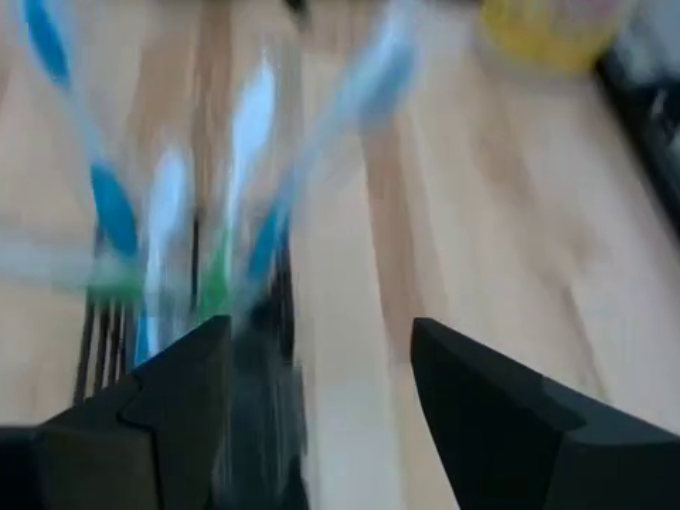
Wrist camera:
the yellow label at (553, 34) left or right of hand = right
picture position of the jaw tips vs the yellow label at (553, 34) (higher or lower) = lower
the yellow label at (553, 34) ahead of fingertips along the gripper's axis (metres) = 0.306
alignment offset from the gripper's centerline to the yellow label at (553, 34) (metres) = 0.208 to the right; 0.094 up
